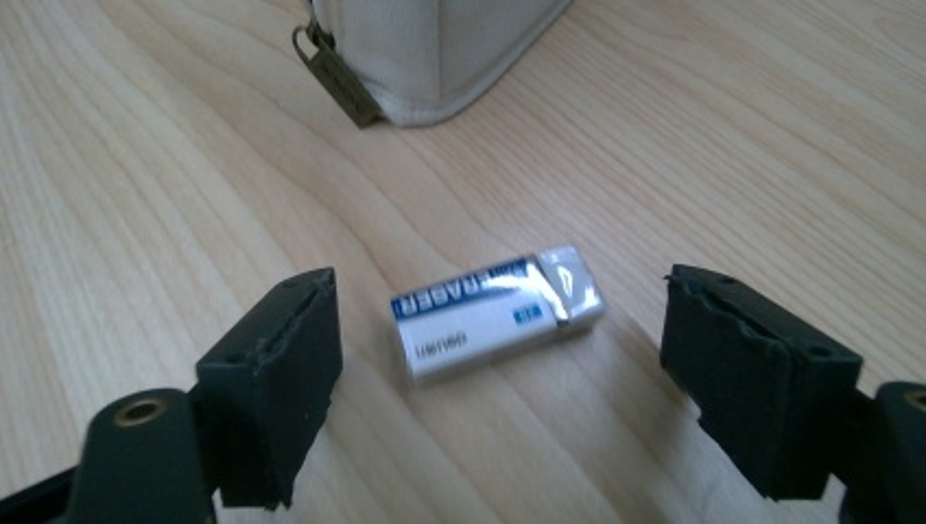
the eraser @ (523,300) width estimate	18 millimetres
